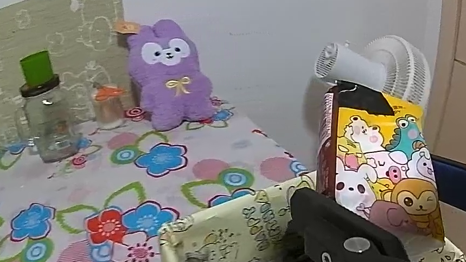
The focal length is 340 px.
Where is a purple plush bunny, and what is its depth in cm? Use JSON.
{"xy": [163, 57], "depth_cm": 56.8}
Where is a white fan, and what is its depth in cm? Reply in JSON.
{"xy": [391, 66], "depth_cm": 65.5}
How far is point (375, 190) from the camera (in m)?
0.11
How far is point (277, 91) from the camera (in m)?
0.82
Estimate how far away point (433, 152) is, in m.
1.09
